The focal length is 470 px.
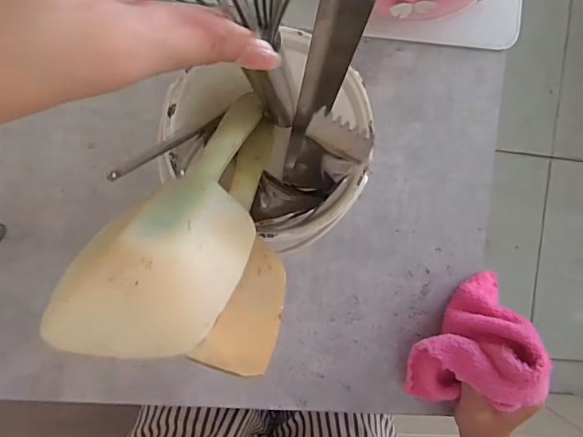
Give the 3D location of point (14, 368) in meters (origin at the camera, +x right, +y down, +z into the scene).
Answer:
(-0.221, 0.120, 0.373)

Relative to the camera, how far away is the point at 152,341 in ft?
0.419

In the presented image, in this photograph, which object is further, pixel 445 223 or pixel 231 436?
pixel 231 436

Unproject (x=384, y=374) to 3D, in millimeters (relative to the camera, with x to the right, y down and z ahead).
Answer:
(82, 137, 408)

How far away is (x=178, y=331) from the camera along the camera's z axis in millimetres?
130

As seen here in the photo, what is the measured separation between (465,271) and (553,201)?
0.647 metres

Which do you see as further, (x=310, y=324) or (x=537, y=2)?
(x=537, y=2)

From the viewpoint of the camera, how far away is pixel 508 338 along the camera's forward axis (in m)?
0.333

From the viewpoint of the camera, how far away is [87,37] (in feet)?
0.368

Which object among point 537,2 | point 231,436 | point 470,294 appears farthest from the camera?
point 537,2

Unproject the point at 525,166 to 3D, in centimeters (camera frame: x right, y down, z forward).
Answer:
(46.9, -10.4, 93.6)

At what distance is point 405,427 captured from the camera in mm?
749

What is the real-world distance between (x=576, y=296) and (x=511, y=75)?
0.479 meters

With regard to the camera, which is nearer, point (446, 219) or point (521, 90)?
point (446, 219)

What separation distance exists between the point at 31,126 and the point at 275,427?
39.0 cm

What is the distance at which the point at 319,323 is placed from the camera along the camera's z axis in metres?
0.399

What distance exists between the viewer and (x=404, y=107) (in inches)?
15.79

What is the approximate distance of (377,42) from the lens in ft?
1.295

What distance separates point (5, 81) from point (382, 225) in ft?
1.068

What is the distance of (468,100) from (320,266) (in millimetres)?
192

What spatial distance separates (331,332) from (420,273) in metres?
0.093

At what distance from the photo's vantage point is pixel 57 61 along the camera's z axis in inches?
4.39

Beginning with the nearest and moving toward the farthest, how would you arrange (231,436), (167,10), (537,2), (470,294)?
1. (167,10)
2. (470,294)
3. (231,436)
4. (537,2)
